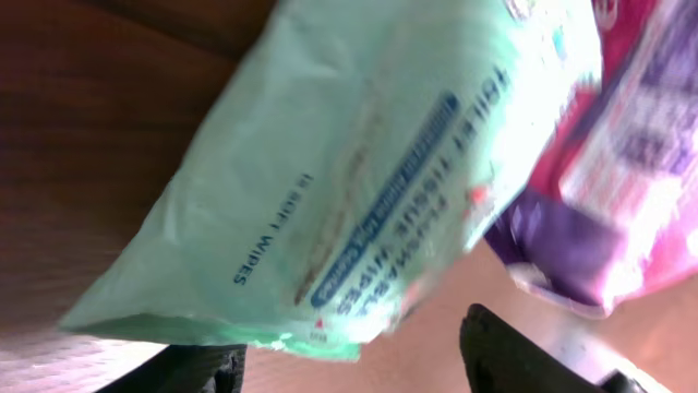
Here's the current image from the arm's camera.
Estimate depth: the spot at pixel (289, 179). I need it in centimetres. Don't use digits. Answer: Six centimetres.
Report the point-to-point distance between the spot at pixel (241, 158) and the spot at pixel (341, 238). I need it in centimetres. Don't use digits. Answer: Two centimetres.
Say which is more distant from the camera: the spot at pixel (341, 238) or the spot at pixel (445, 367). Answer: The spot at pixel (445, 367).
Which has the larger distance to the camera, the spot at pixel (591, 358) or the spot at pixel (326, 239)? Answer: The spot at pixel (591, 358).
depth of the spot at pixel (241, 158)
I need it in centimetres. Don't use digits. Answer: Six centimetres.
